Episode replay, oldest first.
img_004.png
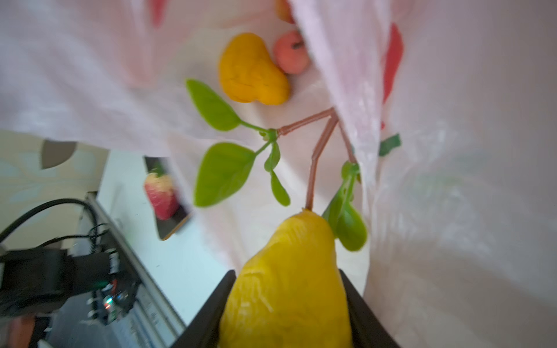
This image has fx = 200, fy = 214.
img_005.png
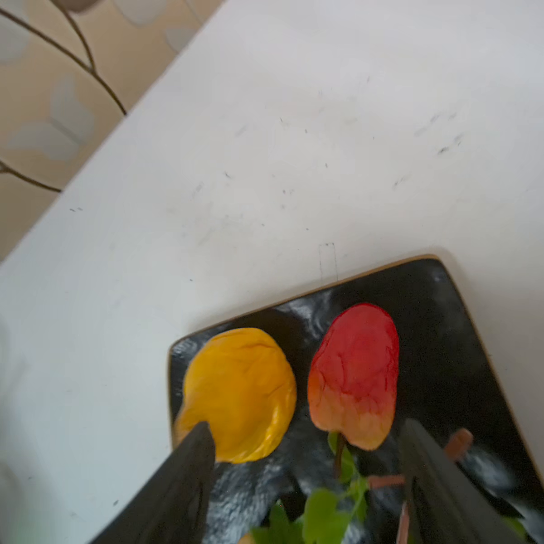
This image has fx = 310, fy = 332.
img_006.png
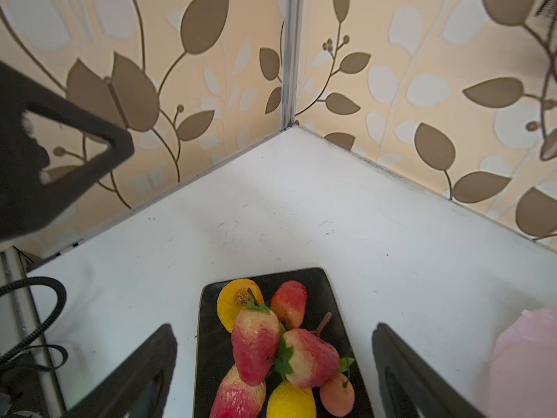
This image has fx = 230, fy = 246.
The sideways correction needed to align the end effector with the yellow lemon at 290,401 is 1.8 centimetres to the right.
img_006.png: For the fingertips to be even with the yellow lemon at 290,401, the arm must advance 7.0 centimetres.
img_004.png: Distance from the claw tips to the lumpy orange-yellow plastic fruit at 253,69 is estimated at 18.2 centimetres.
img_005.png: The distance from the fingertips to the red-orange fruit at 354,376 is 6.5 centimetres.
